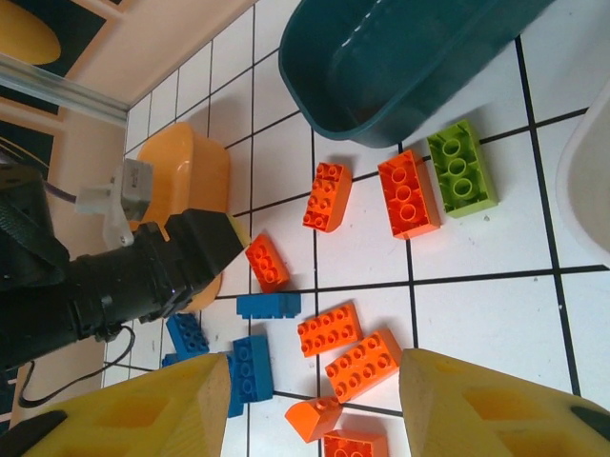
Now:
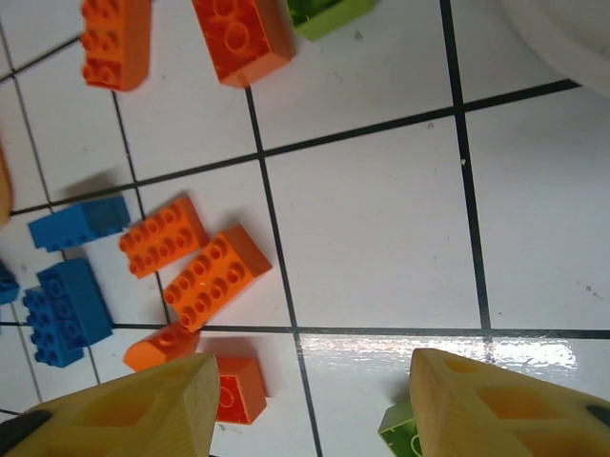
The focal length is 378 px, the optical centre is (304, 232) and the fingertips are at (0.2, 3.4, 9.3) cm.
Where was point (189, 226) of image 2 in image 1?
[352, 323]
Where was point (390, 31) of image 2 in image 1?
[508, 218]
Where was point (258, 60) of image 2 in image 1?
[420, 226]
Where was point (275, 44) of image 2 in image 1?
[432, 219]
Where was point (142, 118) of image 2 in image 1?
[331, 248]
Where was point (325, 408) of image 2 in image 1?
out of view
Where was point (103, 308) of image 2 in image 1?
[270, 376]
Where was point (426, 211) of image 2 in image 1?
[532, 338]
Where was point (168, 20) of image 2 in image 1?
[360, 194]
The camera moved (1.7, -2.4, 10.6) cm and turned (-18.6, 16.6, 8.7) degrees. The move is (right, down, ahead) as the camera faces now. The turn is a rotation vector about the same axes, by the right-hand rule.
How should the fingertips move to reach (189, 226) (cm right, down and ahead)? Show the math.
In image 1: (352, 323)
Lens distortion: small
With the camera's turn undone = (352, 323) rotated by (18.6, -16.6, -8.7) degrees = (245, 198)
Shift in x = 245 - 189 = 56 px
Pixels from centre = 245 - 304 = -59 px
Depth = (focal length × move right - pixels from centre × move ahead) / shift = (378 × 1.7 - (-59) × 10.6) / 56 = (642.6 - (-625.4)) / 56 = 1268 / 56 = 22.6 cm
Right of the camera = (x - centre x) × depth / focal length = (189 - 304) × 22.6 / 378 = -6.9 cm
Down from the camera = (y - centre y) × depth / focal length = (226 - 232) × 22.6 / 378 = -0.4 cm
Offset = (right, down, depth) - fingertips = (-6.9, -0.4, 22.6) - (0.2, 3.4, 9.3) = (-7.1, -3.8, 13.3) cm
Would the fingertips close on that exact spot? no
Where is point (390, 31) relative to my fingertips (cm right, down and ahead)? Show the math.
In image 1: (508, 218)
Lens distortion: too large to triangulate
Estimated depth ≈ 16.2 cm
Right of the camera = (x - centre x) × depth / focal length = (390 - 304) × 16.2 / 378 = 3.7 cm
Down from the camera = (y - centre y) × depth / focal length = (31 - 232) × 16.2 / 378 = -8.6 cm
Offset = (right, down, depth) - fingertips = (3.7, -8.6, 16.2) - (0.2, 3.4, 9.3) = (3.5, -12.0, 6.9) cm
Would the fingertips close on that exact spot? no
